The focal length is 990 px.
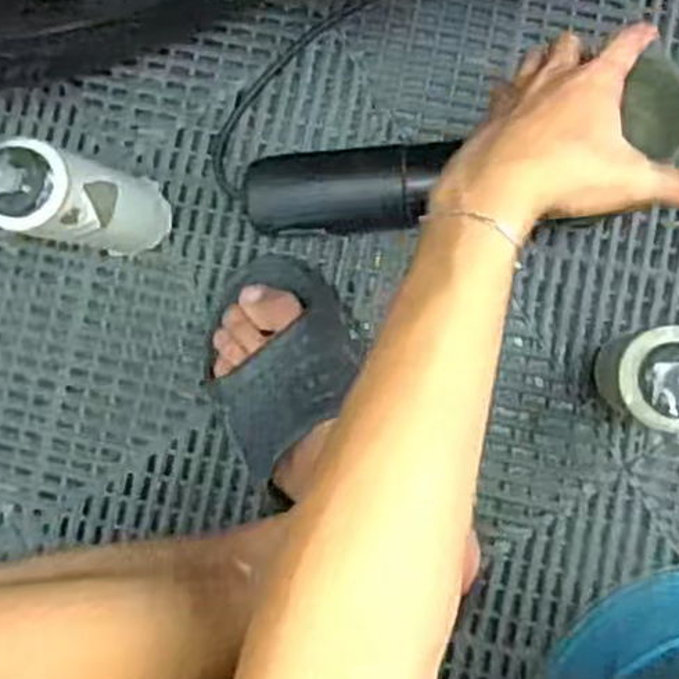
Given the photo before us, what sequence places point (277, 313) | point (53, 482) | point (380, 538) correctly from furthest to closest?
point (53, 482), point (277, 313), point (380, 538)

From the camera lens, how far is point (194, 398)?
777 mm

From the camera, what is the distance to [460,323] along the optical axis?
42.7 centimetres

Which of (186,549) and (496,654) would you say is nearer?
(186,549)

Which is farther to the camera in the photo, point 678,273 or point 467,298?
point 678,273

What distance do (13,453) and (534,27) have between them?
512mm

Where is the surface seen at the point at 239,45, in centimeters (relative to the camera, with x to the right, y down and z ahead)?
(-7.9, -23.2, 76.1)

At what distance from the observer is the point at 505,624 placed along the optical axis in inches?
29.31

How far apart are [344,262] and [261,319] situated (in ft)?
0.280

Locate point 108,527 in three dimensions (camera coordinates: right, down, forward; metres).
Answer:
(-0.167, 0.132, 0.785)

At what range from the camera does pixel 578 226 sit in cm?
72.9

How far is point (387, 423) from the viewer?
41.3 cm

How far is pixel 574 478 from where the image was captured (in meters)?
0.739

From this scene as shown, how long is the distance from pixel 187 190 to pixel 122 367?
0.143m

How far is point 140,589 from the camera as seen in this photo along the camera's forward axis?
479 mm

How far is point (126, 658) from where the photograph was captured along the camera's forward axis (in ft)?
1.484

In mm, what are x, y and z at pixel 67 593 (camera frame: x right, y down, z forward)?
(-114, 104, 459)

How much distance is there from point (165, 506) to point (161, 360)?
0.106 m

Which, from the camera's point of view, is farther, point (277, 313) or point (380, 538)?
point (277, 313)

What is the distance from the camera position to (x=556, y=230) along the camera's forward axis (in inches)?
28.81

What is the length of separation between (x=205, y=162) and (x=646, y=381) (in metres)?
0.378

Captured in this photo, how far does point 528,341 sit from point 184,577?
34.0cm

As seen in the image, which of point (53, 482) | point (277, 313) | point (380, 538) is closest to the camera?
point (380, 538)
